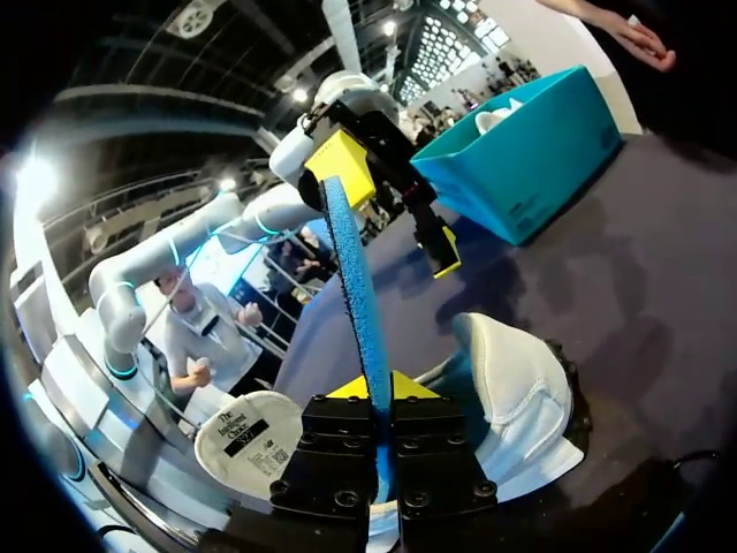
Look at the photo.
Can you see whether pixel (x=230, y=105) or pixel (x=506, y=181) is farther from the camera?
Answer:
For pixel (x=230, y=105) versus pixel (x=506, y=181), the deeper object is pixel (x=230, y=105).
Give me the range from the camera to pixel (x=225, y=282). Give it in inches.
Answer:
Pixel (x=225, y=282) is at a depth of 78.6 inches.
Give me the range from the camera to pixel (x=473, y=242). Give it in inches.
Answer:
Seen from the camera, pixel (x=473, y=242) lies at a depth of 14.2 inches.
